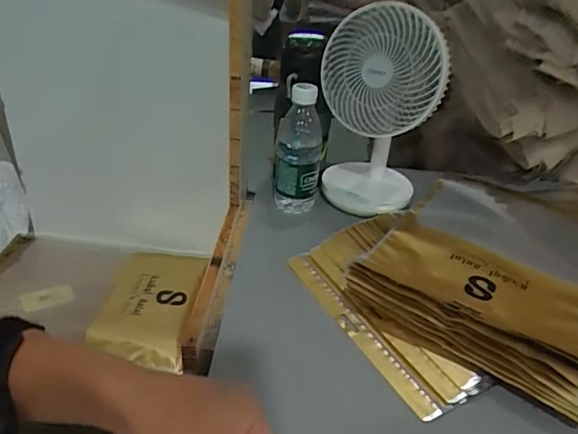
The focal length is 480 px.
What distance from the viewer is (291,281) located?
2.113 feet

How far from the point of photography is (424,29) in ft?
1.895

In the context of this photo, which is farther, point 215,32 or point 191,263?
point 191,263

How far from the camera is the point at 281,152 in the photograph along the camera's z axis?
2.164 feet

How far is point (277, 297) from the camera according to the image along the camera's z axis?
651 mm

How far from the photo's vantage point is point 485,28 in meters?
0.841

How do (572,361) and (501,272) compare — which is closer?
(572,361)

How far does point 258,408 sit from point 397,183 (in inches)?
18.38

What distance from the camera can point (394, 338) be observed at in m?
0.488

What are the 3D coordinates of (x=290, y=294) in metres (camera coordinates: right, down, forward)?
(0.002, 0.104, 0.646)

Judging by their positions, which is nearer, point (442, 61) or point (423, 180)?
point (442, 61)

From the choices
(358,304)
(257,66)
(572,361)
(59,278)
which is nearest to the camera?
(572,361)

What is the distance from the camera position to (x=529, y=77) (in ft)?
2.312

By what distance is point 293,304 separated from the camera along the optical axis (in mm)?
644

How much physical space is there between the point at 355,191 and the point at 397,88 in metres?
0.160

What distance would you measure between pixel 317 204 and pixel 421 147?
25.22 inches

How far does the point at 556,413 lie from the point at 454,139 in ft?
2.163

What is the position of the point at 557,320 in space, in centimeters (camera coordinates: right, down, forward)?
(27.7, 10.7, 49.3)

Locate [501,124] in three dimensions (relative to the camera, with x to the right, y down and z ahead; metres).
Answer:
(0.313, -0.136, 0.706)

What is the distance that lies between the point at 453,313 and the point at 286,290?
0.241 m

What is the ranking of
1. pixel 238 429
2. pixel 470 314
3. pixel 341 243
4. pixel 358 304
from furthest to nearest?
pixel 341 243
pixel 358 304
pixel 470 314
pixel 238 429

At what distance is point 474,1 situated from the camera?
82.5cm

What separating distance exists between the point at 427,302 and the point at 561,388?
0.133 m
